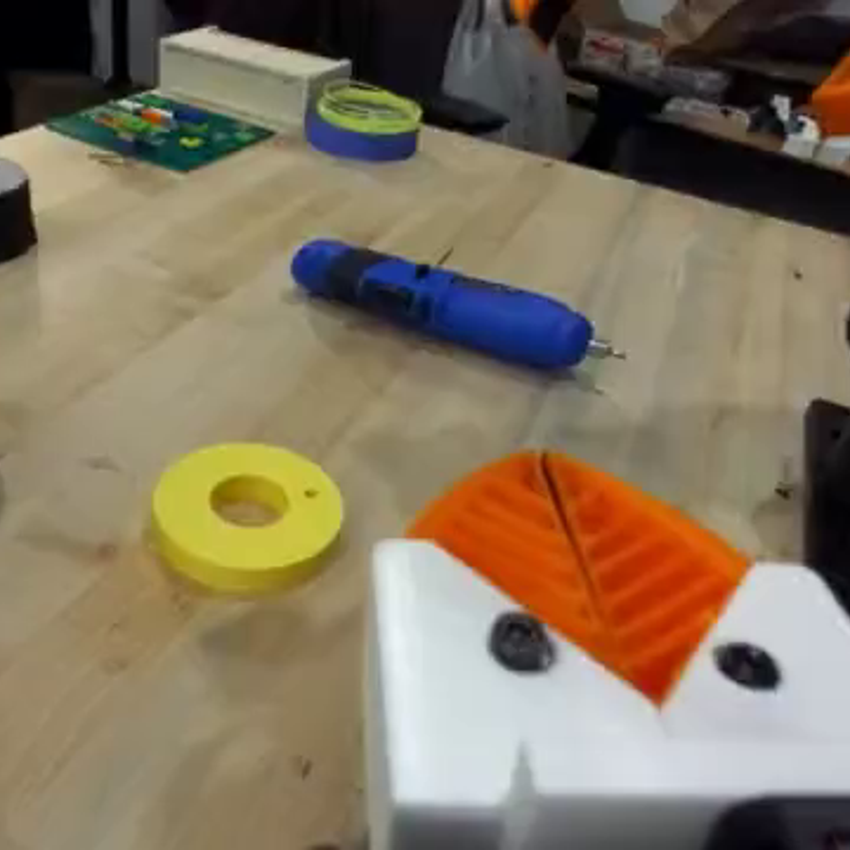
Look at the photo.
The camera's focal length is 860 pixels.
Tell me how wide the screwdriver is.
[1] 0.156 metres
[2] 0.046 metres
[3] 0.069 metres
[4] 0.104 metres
[2] 0.046 metres

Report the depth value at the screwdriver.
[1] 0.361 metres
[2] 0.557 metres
[2] 0.557 metres

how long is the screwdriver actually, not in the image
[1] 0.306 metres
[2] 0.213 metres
[2] 0.213 metres

